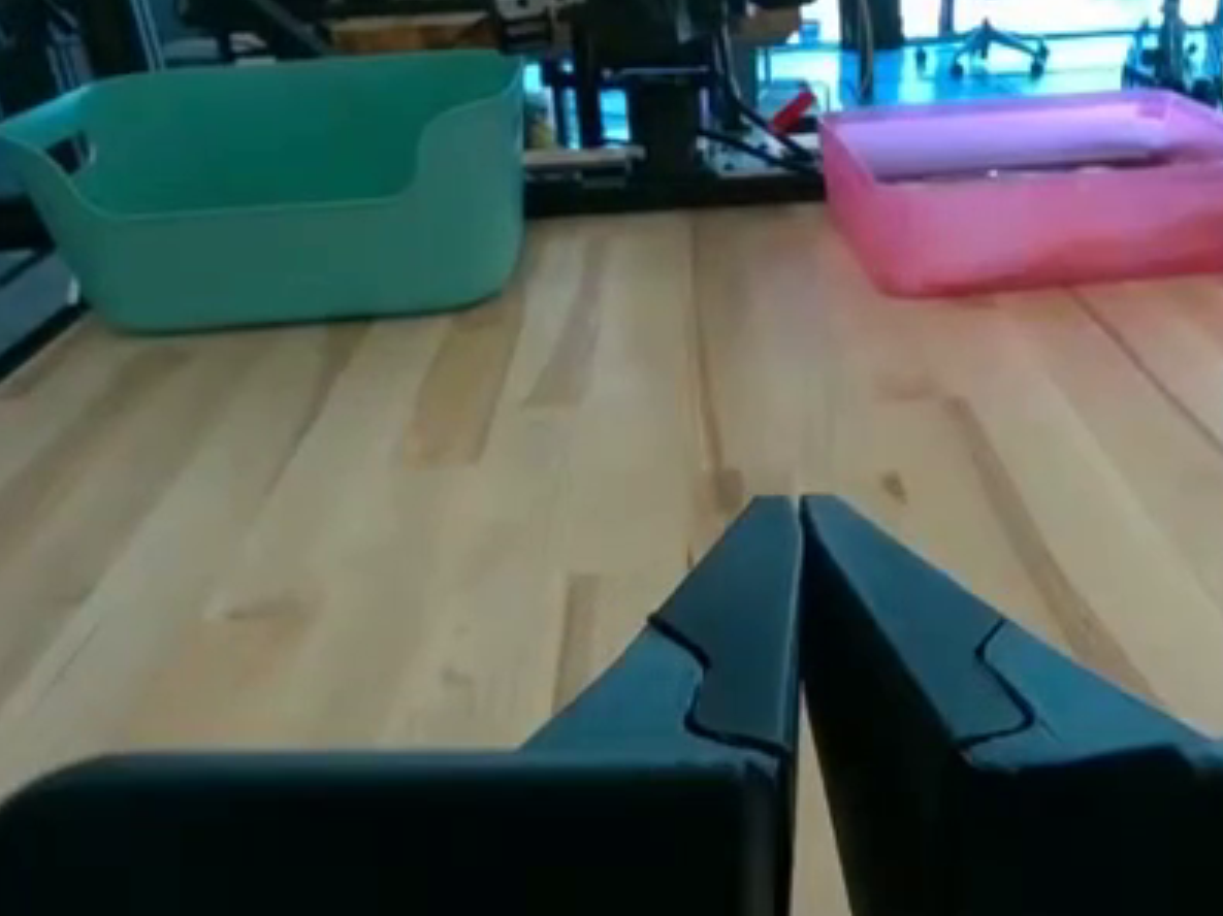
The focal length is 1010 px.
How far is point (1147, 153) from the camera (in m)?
0.73
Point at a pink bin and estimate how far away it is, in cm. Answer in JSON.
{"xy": [1017, 193], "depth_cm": 54.3}
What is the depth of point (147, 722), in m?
0.31
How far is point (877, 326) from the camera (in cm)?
54.1
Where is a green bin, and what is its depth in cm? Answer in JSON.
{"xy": [286, 177], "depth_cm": 68.6}
